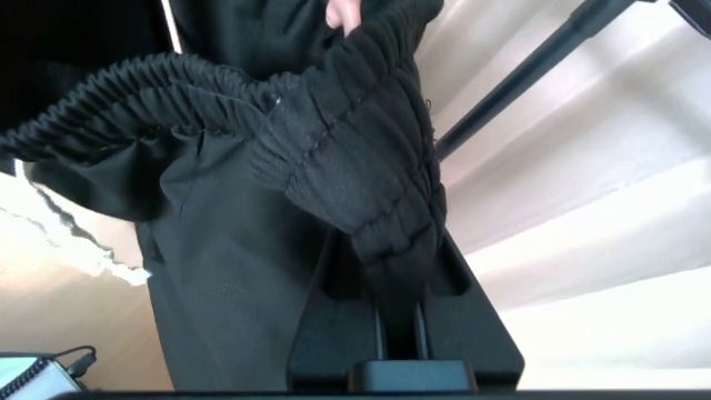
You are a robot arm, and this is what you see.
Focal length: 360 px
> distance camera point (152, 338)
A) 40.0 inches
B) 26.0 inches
A) 40.0 inches
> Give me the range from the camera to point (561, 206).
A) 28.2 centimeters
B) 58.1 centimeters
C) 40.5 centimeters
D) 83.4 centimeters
B) 58.1 centimeters
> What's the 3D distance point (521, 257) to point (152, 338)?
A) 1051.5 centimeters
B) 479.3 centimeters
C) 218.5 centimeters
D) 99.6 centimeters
D) 99.6 centimeters
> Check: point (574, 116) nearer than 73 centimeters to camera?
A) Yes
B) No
A) Yes
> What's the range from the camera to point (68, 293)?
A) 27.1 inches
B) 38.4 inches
B) 38.4 inches
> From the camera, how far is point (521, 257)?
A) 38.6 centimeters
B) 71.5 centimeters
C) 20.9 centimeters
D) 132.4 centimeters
B) 71.5 centimeters
